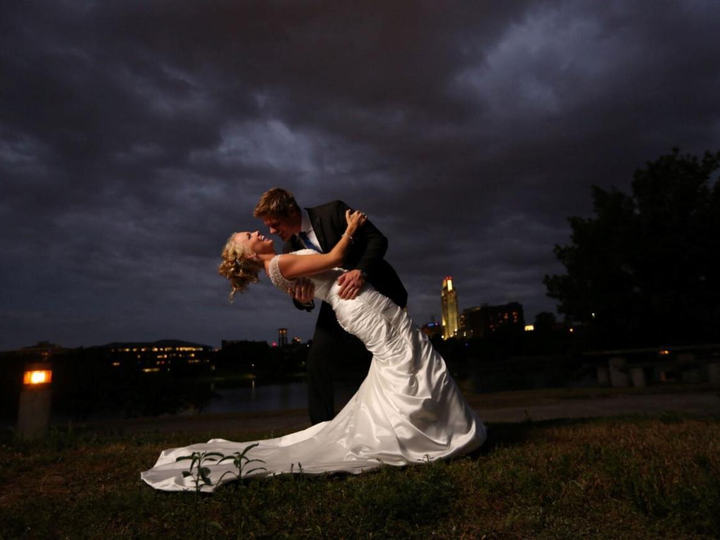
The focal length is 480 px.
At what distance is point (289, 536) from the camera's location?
2.06 m

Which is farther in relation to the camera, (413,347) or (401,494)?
(413,347)

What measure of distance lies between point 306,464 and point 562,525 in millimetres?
1625

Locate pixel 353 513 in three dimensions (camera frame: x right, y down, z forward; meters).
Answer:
(-0.04, 1.20, 2.35)

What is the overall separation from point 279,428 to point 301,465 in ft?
9.19

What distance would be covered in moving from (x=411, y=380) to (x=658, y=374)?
42.0 feet

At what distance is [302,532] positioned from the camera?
2.15 meters

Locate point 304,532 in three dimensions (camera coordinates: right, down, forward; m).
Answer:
(-0.25, 1.18, 2.15)

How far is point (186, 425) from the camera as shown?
680 centimetres

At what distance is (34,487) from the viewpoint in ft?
11.0

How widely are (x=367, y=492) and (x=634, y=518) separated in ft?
4.18

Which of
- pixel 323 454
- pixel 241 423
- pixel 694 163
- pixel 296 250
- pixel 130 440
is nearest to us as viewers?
pixel 323 454

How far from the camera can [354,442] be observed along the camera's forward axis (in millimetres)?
3353

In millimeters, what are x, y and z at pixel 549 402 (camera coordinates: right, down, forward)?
(3086, 2155, 7761)

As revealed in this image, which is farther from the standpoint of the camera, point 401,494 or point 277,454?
point 277,454

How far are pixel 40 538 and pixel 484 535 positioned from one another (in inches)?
78.0

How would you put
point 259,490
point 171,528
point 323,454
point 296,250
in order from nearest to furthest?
1. point 171,528
2. point 259,490
3. point 323,454
4. point 296,250

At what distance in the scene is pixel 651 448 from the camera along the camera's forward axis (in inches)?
132

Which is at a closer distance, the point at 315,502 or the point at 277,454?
the point at 315,502

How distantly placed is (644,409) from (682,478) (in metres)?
4.22

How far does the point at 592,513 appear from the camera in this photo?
2.27 metres

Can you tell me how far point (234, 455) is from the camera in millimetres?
3252

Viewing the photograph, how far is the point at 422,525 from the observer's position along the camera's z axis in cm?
223
